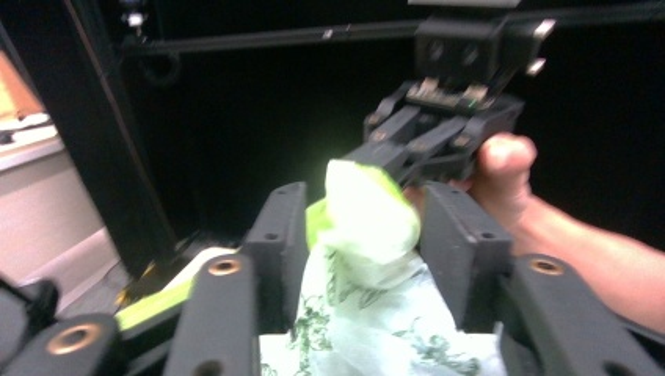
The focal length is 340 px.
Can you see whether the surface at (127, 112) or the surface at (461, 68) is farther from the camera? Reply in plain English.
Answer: Looks like the surface at (127, 112).
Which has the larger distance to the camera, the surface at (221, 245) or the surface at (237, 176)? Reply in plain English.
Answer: That would be the surface at (221, 245).
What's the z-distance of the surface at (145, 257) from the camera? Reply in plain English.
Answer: The camera is 1.56 meters from the surface at (145, 257).
